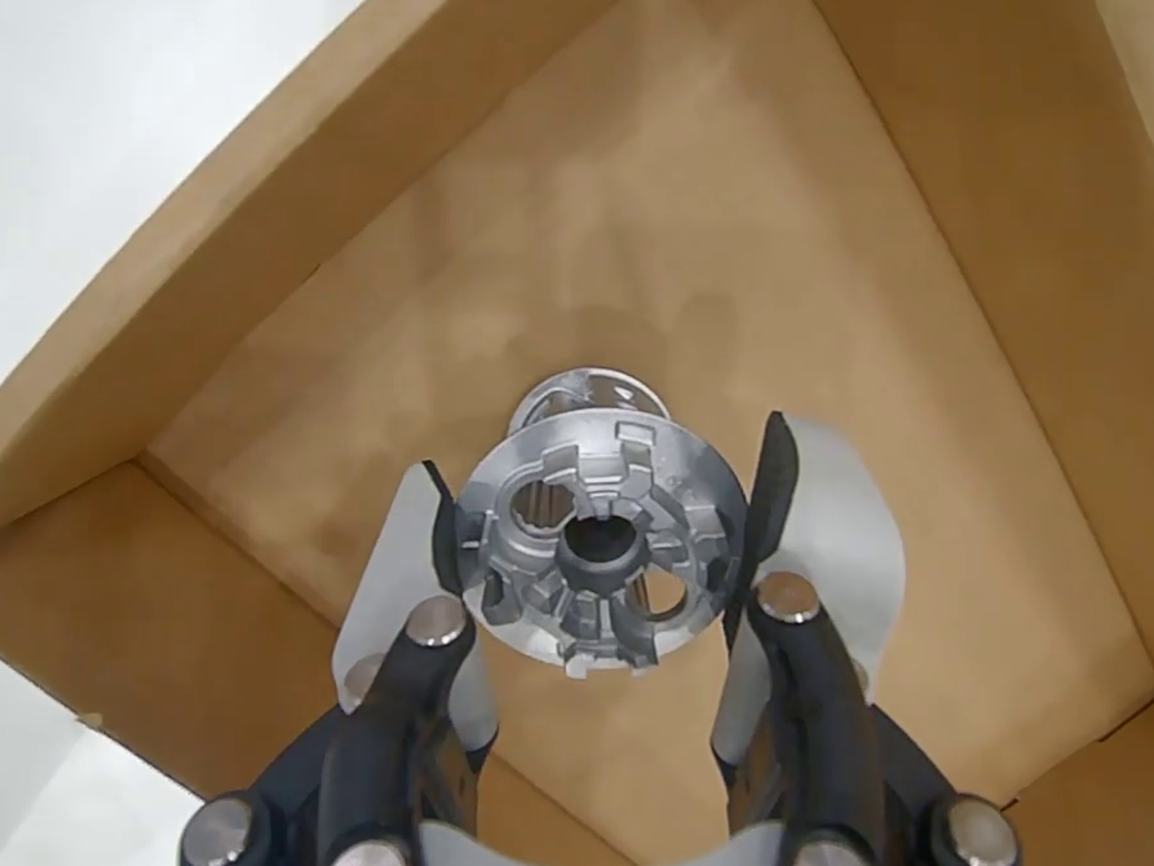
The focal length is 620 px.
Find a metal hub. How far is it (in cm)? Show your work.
Pixel: (600, 499)
Edges: (523, 652), (676, 425)
Span in pixels = sqrt((676 - 523)**2 + (652 - 425)**2) = 274 px
Real span ~ 5.1 cm
Depth = focal length * real span / span in pixels = 620 * 5.1 / 274 = 11.5 cm
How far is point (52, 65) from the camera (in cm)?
13.1
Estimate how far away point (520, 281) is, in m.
0.156
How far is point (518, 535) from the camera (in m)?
0.111
